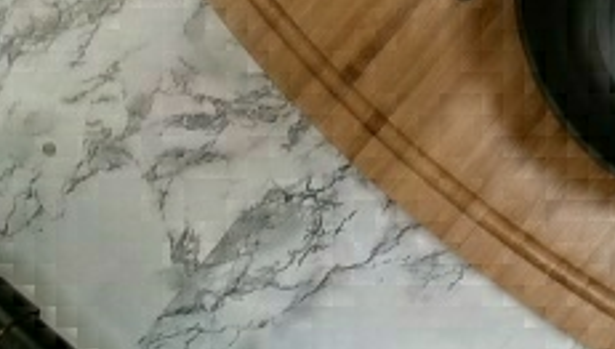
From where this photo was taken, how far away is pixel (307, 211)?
Pixel (307, 211) sits about 37.5 centimeters away.
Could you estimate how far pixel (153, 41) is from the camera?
Roughly 39.3 centimeters.
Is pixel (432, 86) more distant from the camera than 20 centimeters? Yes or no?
Yes.
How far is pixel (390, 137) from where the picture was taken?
35.3 centimeters from the camera.
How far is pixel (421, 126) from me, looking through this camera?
Depth: 34.9 centimeters.
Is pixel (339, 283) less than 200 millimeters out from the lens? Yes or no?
No.
